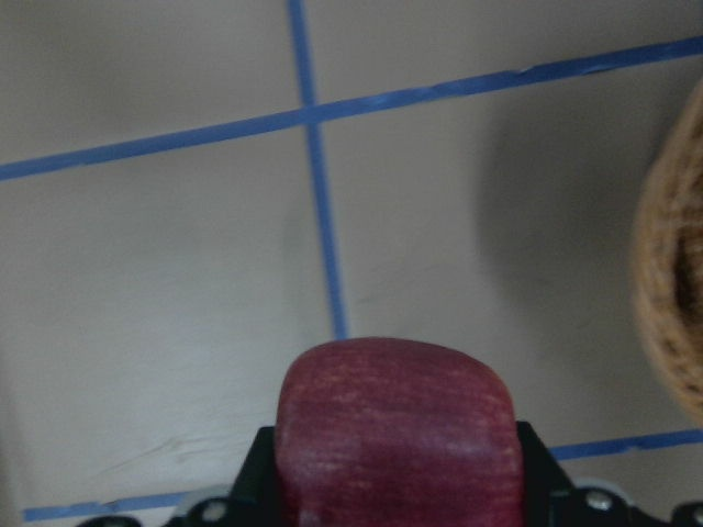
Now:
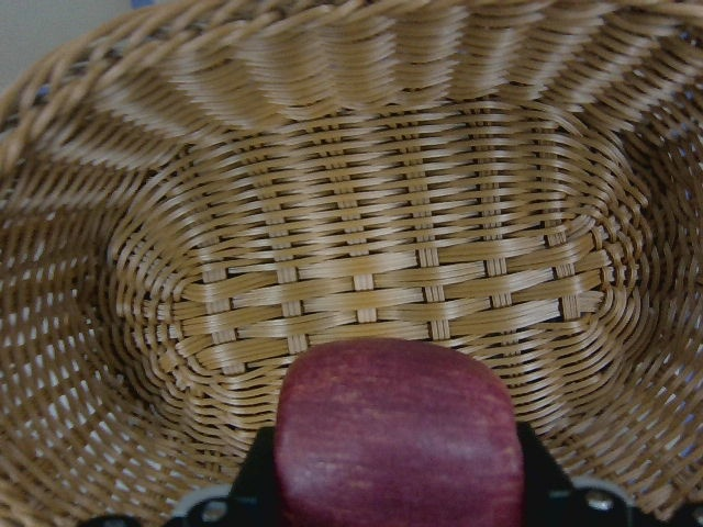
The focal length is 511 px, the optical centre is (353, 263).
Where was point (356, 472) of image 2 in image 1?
moved
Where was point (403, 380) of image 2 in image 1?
moved
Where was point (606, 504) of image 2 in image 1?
on the gripper
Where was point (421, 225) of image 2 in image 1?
out of view
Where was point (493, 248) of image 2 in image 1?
out of view
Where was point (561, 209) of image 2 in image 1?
out of view
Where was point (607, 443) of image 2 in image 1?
out of view
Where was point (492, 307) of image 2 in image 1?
out of view
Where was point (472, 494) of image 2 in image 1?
moved
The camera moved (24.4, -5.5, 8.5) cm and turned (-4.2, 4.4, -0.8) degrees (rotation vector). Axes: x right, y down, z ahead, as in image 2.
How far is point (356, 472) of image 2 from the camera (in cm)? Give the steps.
Same point in image 1: it moved, so can't triangulate
Estimated depth ≈ 11.9 cm
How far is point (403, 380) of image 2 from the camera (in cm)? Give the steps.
Same point in image 1: it moved, so can't triangulate
Estimated depth ≈ 12.9 cm
